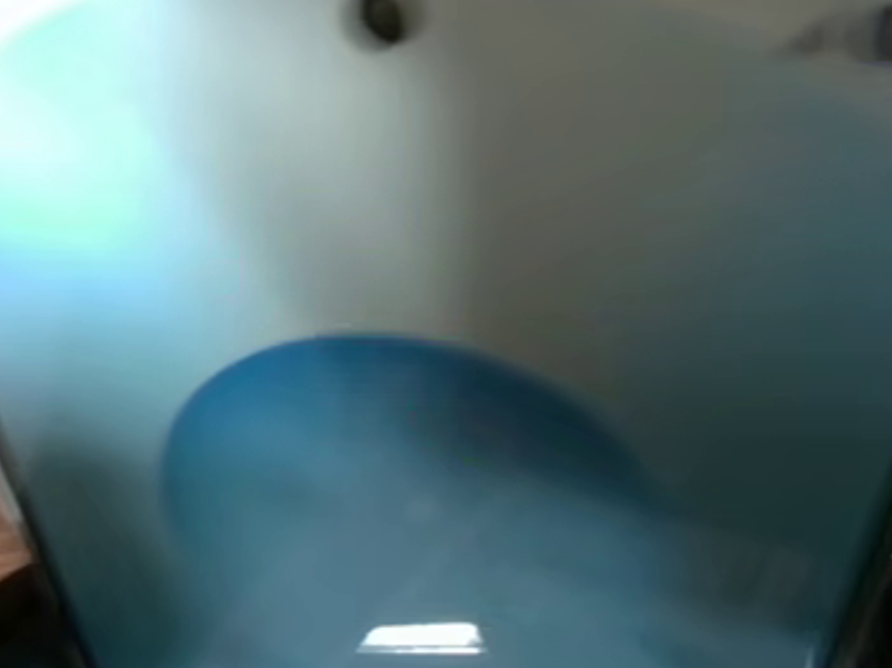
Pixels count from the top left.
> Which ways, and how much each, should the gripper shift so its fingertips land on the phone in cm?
1 centimetre left; 2 centimetres up; 1 centimetre back
